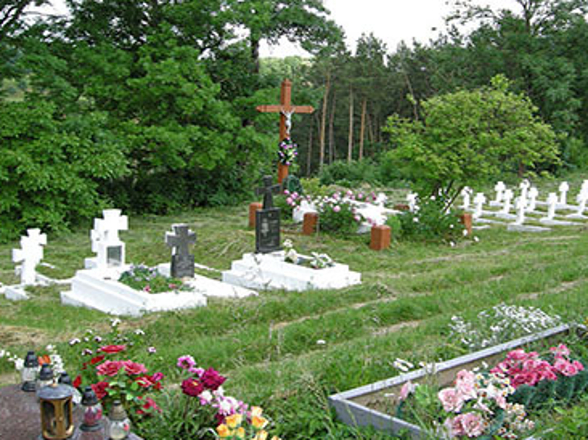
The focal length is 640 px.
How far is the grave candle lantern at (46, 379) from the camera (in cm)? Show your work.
Edge pixels: (42, 364), (36, 392)
True size ≈ 14.7 cm
Size in pixels = √((42 − 36)² + (392 − 364)²) = 29 px
Distance = focal length × true size / size in pixels = 640 × 14.7 / 29 = 324.4 cm
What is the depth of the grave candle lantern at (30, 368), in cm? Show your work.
Edge pixels: (33, 350), (26, 391)
True size ≈ 23.3 cm
Size in pixels = √((33 − 26)² + (391 − 350)²) = 42 px
Distance = focal length × true size / size in pixels = 640 × 23.3 / 42 = 355.0 cm
